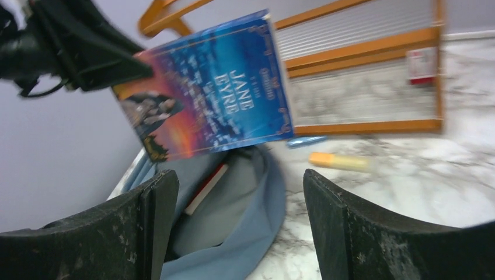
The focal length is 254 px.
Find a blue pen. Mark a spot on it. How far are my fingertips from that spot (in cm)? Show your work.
Where the fingertips would meet: pixel (240, 173), depth ≈ 14.9 cm
Blue pen: pixel (304, 140), depth ≈ 50.6 cm
Ahead = object depth - fingertip depth = 50.6 - 14.9 = 35.7 cm
Right of the fingertips ≈ 11.6 cm
Down from the fingertips ≈ -2.0 cm
Total distance = sqrt(ahead^2 + right^2 + down^2) = sqrt(35.7^2 + 11.6^2 + (-2.0)^2) = 37.6 cm
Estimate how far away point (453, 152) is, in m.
0.36
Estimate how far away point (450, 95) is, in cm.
40.8
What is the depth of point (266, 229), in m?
0.40
